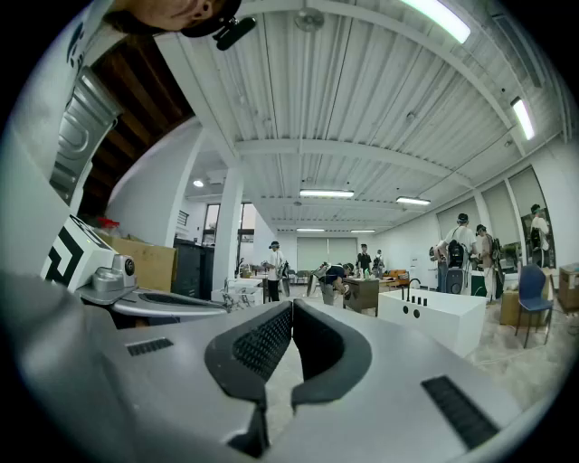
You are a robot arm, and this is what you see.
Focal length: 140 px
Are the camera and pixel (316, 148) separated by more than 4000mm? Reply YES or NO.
NO
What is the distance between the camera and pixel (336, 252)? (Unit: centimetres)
487.4cm
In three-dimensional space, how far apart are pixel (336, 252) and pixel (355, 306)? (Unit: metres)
2.549m
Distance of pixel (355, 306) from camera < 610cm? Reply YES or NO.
YES
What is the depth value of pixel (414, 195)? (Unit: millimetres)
3213mm
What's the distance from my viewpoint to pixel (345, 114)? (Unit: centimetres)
142.4cm
